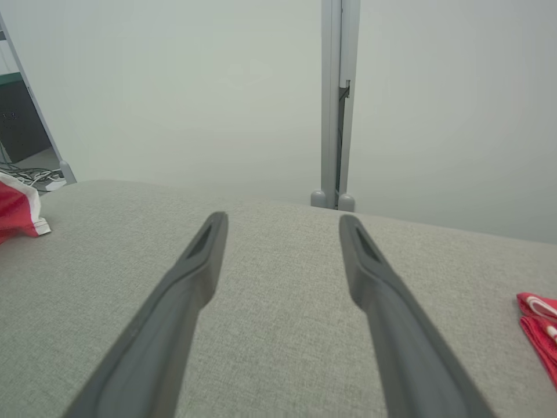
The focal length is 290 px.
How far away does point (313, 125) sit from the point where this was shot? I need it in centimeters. 63.0
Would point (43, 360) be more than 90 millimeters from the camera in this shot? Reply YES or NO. YES
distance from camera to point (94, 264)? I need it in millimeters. 328
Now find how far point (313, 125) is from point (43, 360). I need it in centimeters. 57.3
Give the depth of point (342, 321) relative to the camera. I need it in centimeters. 23.8
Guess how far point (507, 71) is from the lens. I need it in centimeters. 44.6
